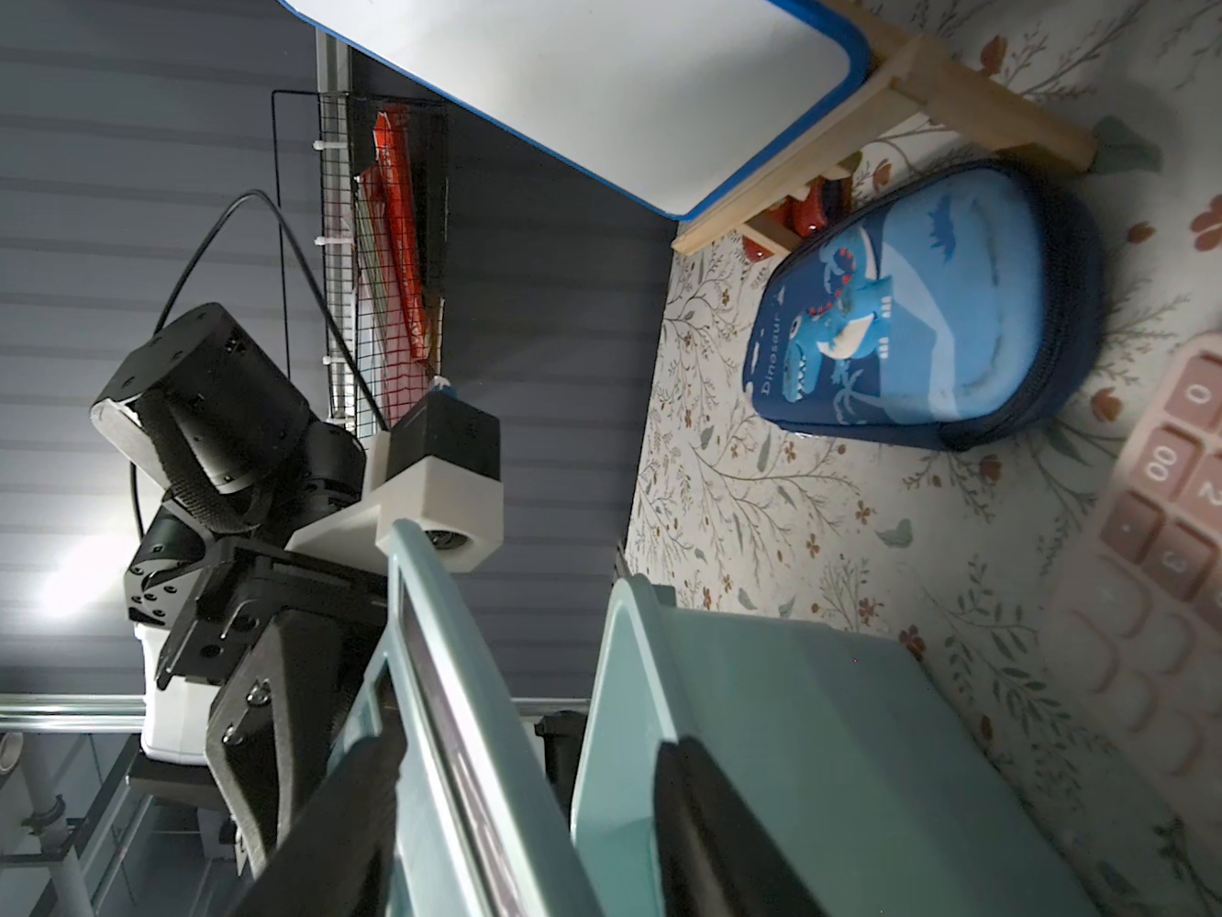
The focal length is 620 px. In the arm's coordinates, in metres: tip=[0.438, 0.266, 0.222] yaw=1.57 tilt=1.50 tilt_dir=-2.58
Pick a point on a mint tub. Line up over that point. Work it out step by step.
Mint tub: pixel (822, 689)
Going straight down, the gripper lands at: (534, 769)
Error right in the image: about -0.161 m, after correcting for the viewing angle (in raw pixels, the point is right of the landing spot)
Error up in the image: about 0.039 m
Image right, in the arm's axes = (cos(yaw), sin(yaw)) = (cos(1.57), sin(1.57)) = (0.001, 1.000)
Image up, in the arm's axes = (-sin(yaw), cos(yaw)) = (-1.000, 0.001)
Move = error right * image right + error up * image up = -0.161 * (0.001, 1.000) + 0.039 * (-1.000, 0.001) = (-0.039, -0.161) m
New position = tip + move = (0.438, 0.266) + (-0.039, -0.161) = (0.399, 0.105) m
Length of the move = sqrt((-0.039)^2 + (-0.161)^2) = 0.166 m
Lined up before the move (within 0.02 m)? 0.166 >= 0.02, so no
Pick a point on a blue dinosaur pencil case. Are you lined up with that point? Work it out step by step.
Blue dinosaur pencil case: pixel (934, 305)
Going straight down, the gripper lands at: (534, 769)
Error right in the image: about -0.065 m, after correcting for the viewing angle (in raw pixels, the point is right of the landing spot)
Error up in the image: about 0.163 m
Image right, in the arm's axes = (cos(yaw), sin(yaw)) = (cos(1.57), sin(1.57)) = (0.001, 1.000)
Image up, in the arm's axes = (-sin(yaw), cos(yaw)) = (-1.000, 0.001)
Move = error right * image right + error up * image up = -0.065 * (0.001, 1.000) + 0.163 * (-1.000, 0.001) = (-0.163, -0.065) m
New position = tip + move = (0.438, 0.266) + (-0.163, -0.065) = (0.275, 0.201) m
Length of the move = sqrt((-0.163)^2 + (-0.065)^2) = 0.175 m
Lined up (within 0.02 m)? 0.175 >= 0.02, so no
